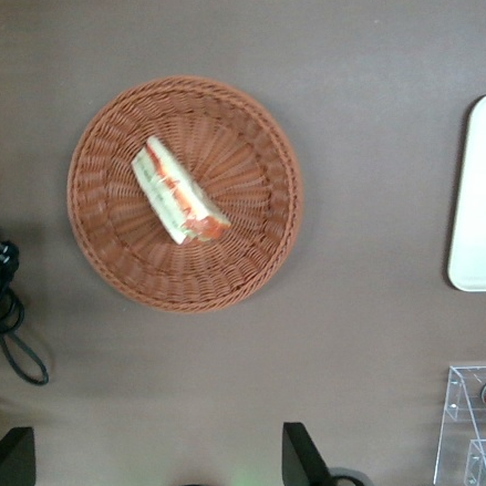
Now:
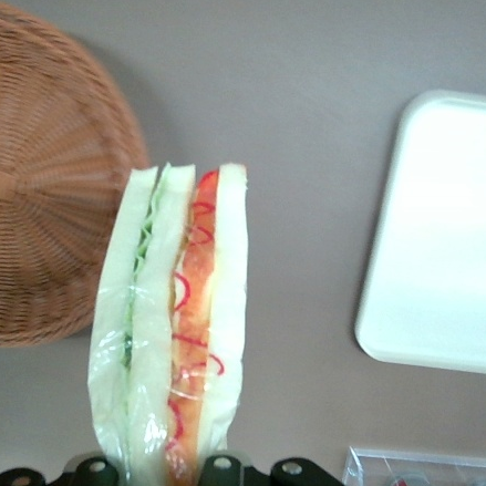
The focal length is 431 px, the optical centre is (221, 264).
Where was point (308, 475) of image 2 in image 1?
on the gripper
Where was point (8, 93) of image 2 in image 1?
[186, 133]
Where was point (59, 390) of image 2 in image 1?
[229, 344]
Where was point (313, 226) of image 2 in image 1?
[409, 198]
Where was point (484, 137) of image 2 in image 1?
out of view
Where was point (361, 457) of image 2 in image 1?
[460, 369]
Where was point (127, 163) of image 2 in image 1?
[278, 171]
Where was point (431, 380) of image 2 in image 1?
out of view
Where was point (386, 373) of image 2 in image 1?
[473, 302]
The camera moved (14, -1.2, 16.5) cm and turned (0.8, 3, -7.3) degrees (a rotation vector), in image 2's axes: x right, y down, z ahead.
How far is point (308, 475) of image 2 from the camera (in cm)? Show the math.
In image 1: it moves with the camera, so can't triangulate
Estimated depth: about 10.7 cm
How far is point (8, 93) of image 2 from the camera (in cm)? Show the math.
In image 1: (186, 133)
Lens distortion: small
Corrected for the turn = (186, 133) rotated by (-0.8, -3, 7.3) degrees = (180, 134)
Parallax in x = 180 - 8 = 172 px
Pixels from centre = 180 - 221 = -41 px
Depth = (focal length * move right - pixels from centre * move ahead) / parallax = (431 * 14 - (-41) * 16.5) / 172 = (6034 - (-676.5)) / 172 = 6710.5 / 172 = 39.0 cm
